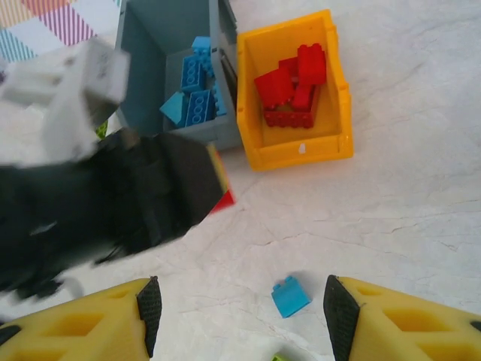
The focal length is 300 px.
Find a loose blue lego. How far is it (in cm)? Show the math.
Pixel: (289, 295)
Edges: (275, 305), (302, 287)
Size in pixels = sqrt((302 - 275)^2 + (305 - 287)^2) = 32 px
Actual size: about 3.3 cm
Distance from the camera = focal length * actual size / size in pixels = 300 * 3.3 / 32 = 30.9 cm
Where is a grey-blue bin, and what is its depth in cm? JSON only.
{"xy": [150, 45], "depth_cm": 48.2}
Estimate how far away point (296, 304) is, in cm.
28.9
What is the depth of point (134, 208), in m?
0.145
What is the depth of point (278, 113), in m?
0.376
